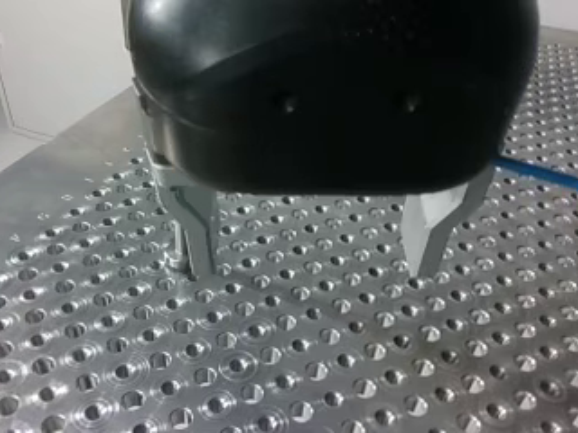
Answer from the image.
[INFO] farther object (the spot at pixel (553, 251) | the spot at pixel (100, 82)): the spot at pixel (100, 82)
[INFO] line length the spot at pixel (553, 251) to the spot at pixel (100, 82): 1440mm
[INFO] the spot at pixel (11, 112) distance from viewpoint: 1685mm
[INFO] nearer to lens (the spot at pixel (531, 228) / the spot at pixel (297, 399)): the spot at pixel (297, 399)
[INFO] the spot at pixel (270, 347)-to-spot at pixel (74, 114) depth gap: 1379mm
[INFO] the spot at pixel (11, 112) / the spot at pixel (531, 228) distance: 1722mm
